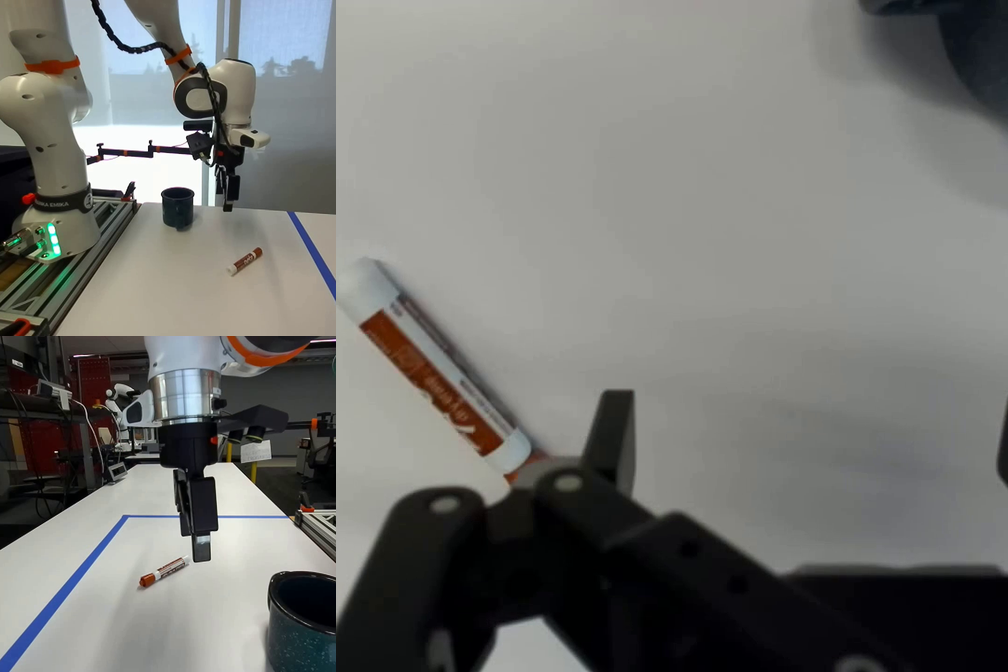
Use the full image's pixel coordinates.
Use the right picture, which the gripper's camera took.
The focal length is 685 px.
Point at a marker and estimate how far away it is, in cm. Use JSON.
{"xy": [435, 368], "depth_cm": 24.9}
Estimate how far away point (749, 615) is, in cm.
7.8
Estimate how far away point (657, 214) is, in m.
0.248
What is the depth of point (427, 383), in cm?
24.9
